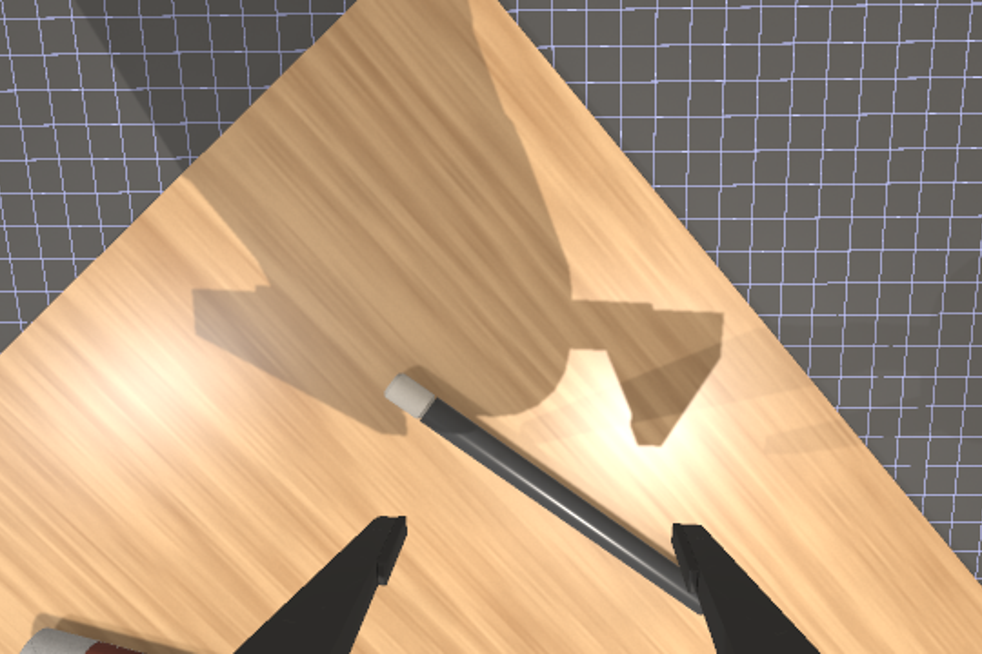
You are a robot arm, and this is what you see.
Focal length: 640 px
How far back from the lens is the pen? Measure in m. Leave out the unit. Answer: 0.185
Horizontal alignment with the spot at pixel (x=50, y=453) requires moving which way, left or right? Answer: left
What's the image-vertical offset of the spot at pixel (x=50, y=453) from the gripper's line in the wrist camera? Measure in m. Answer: 0.003 up
